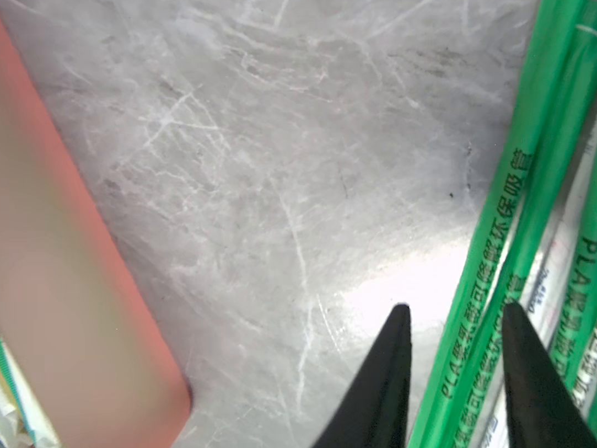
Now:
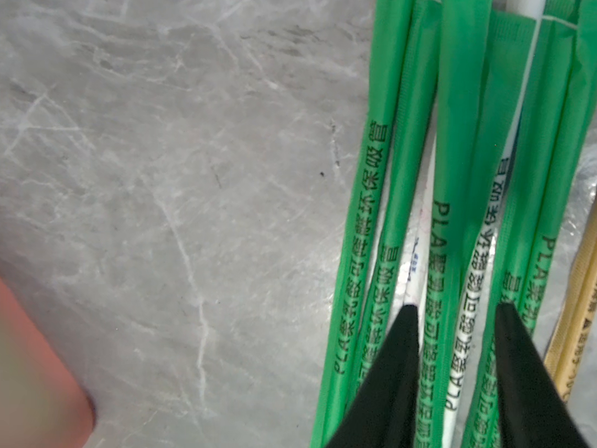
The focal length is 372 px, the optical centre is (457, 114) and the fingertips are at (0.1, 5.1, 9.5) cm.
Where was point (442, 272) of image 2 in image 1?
[580, 311]
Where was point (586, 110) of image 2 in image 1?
out of view
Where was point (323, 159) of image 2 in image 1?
[454, 181]
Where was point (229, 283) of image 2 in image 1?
[342, 292]
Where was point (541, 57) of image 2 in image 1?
out of view
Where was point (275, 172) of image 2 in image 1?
[403, 188]
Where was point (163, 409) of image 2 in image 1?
[258, 407]
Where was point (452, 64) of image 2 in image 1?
out of view
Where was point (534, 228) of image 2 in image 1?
out of view
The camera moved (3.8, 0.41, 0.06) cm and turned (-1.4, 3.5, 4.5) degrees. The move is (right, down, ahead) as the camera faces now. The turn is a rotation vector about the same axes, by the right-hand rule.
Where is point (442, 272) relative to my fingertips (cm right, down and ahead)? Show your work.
Match in image 1: (580, 311)
Lens distortion: small
With the camera's turn undone = (580, 311) rotated by (1.4, -3.5, -4.5) degrees = (568, 287)
Disparity in x = 568 - 442 = 126 px
Pixels from centre = 568 - 457 = 111 px
Depth = (focal length * move right - pixels from centre * move ahead) / disparity = (372 * 3.8 - 111 * 0.06) / 126 = (1413.6 - 6.66) / 126 = 1406.94 / 126 = 11.2 cm
Right of the camera ≈ -0.5 cm
Down from the camera ≈ 4.4 cm
Offset = (right, down, depth) - fingertips = (-0.5, 4.4, 11.2) - (0.1, 5.1, 9.5) = (-0.6, -0.7, 1.7) cm
Between the fingers? no
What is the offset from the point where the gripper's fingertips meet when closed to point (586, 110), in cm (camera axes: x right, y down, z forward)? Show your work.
Match in image 1: out of view, so can't triangulate
Estimated depth ≈ 11.0 cm
Right of the camera = (x - centre x) * depth / focal length = (586 - 457) * 11.0 / 372 = 3.8 cm
Down from the camera = (y - centre y) * depth / focal length = (110 - 114) * 11.0 / 372 = -0.1 cm
Offset = (right, down, depth) - fingertips = (3.8, -0.1, 11.0) - (0.1, 5.1, 9.5) = (3.7, -5.2, 1.5) cm
Between the fingers? no
